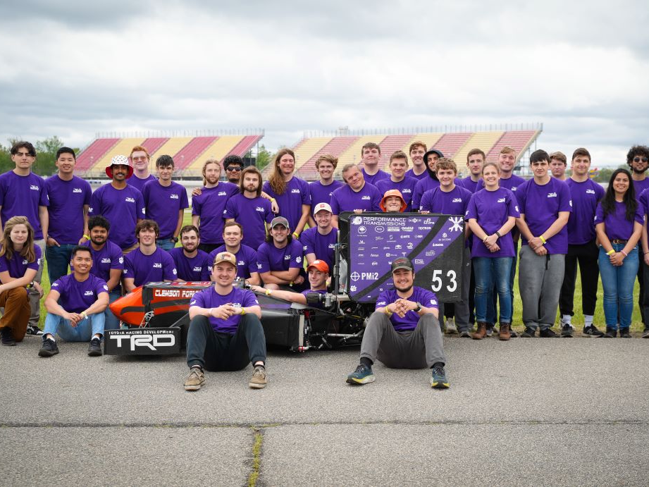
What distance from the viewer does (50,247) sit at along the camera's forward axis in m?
9.06

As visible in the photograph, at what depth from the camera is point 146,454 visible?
4620mm

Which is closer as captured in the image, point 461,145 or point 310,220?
point 310,220

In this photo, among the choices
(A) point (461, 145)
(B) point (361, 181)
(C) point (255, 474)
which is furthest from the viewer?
(A) point (461, 145)

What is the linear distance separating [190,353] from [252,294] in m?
0.87

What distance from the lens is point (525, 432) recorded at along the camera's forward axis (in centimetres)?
505

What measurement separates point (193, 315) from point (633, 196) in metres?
5.48

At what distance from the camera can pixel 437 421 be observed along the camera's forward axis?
5.32 m

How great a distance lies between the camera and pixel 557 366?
7.04 metres

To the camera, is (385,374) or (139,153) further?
(139,153)

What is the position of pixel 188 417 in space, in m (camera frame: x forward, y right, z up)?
(5.40, -1.03, -1.31)

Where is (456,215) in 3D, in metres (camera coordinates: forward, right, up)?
(8.02, 1.49, 0.32)

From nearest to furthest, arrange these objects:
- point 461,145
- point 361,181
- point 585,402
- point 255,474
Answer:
point 255,474 → point 585,402 → point 361,181 → point 461,145

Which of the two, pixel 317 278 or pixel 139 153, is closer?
pixel 317 278

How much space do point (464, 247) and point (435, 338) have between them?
154cm

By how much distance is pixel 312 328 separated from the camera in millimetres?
7730

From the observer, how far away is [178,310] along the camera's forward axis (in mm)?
7564

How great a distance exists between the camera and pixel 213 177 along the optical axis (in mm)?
9431

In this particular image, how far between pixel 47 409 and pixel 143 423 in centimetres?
90

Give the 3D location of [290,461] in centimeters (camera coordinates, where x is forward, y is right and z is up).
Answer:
(450, -21, -137)

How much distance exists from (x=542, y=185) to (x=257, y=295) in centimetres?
373

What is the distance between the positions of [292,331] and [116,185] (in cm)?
328

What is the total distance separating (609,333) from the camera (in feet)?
28.4
